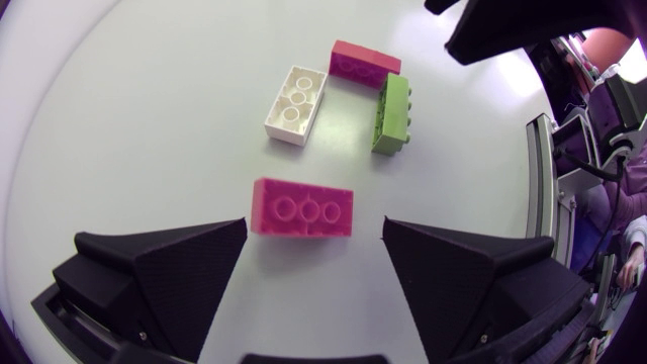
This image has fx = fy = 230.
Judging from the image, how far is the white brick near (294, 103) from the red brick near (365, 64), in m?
0.073 metres
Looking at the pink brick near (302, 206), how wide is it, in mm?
31 millimetres
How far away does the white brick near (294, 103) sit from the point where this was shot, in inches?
6.9 inches
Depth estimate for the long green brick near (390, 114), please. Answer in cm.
16.3 centimetres
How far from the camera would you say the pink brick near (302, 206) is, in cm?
13.4 centimetres
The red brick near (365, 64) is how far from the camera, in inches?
7.3 inches
